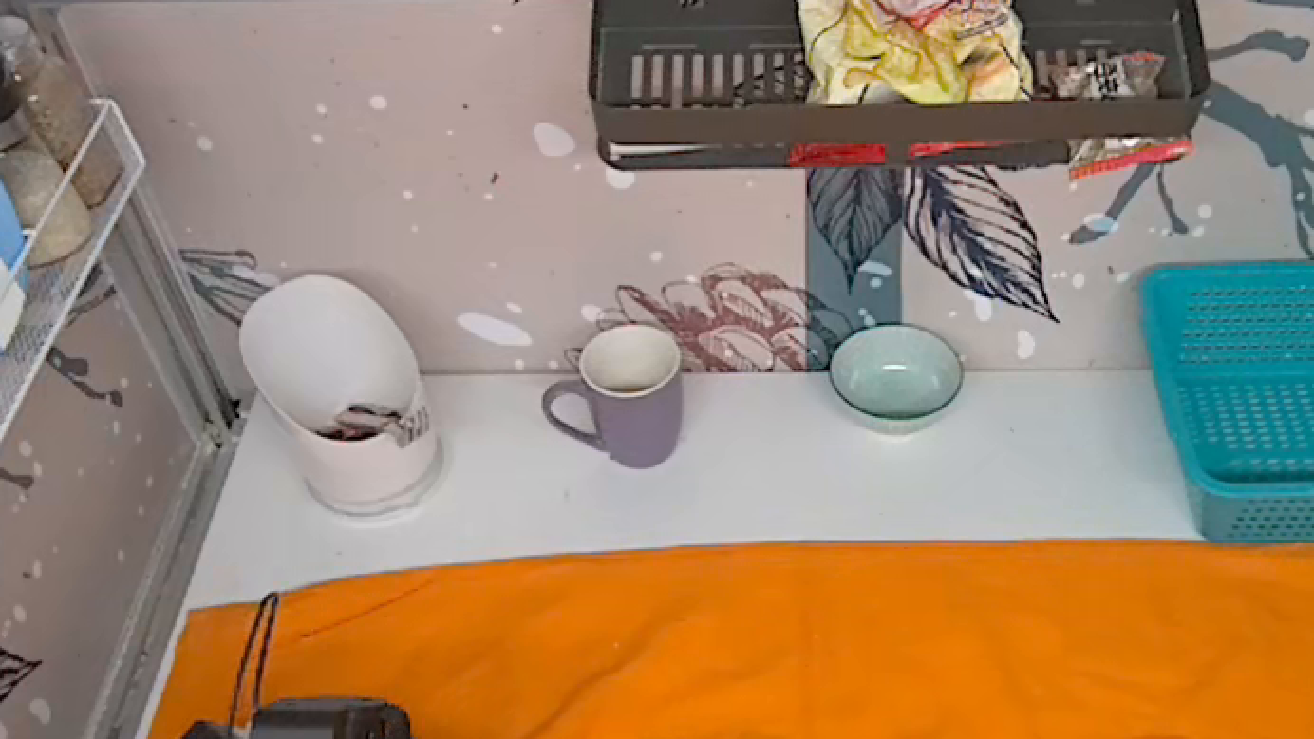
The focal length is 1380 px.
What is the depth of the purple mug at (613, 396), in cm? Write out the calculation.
Edge pixels: (542, 396), (684, 396)
Actual size ~ 11.9 cm
Apparent size = 684 - 542 = 142 px
Distance from the camera = focal length * actual size / apparent size = 1380 * 11.9 / 142 = 115.6 cm
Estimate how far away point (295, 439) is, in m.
1.077
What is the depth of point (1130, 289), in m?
1.208
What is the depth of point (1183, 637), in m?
1.074
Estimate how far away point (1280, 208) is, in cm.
116.9
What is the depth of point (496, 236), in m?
1.162
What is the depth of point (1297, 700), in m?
1.036
